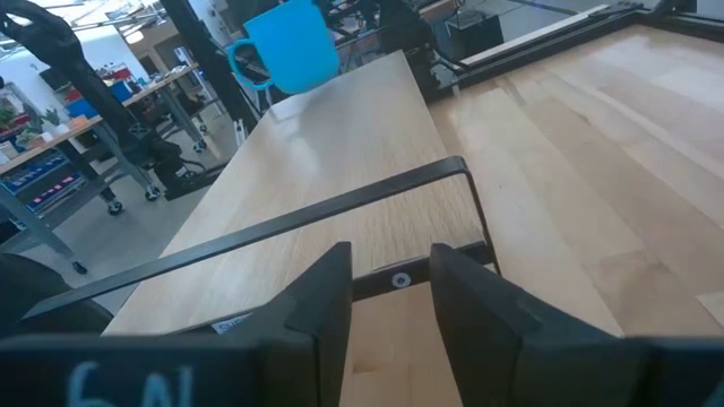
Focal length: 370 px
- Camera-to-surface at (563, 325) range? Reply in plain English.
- 0.062 m or so.
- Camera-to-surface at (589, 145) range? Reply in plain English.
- 0.401 m or so.
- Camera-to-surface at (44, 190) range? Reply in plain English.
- 3.385 m or so.
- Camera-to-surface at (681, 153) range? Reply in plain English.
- 0.337 m or so.
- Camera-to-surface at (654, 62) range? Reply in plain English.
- 0.489 m or so.
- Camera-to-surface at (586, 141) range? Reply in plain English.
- 0.409 m or so.
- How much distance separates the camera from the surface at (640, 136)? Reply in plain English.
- That's 0.379 m.
